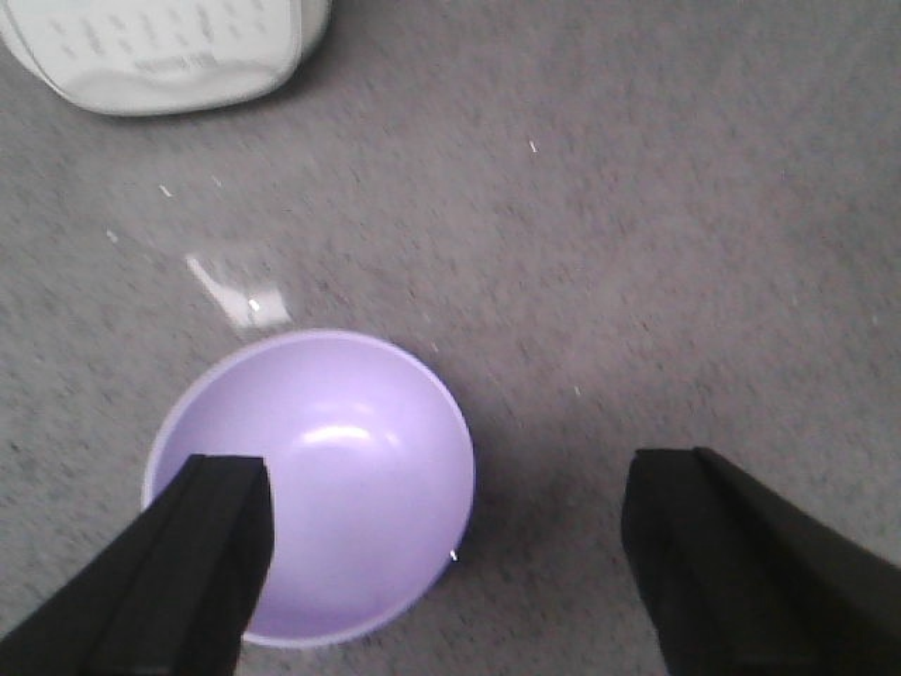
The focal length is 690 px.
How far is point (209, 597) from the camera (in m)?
0.084
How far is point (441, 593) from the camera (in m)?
0.326
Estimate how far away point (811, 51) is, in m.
0.533
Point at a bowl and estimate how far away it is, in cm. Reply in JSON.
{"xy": [358, 433], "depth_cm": 34.4}
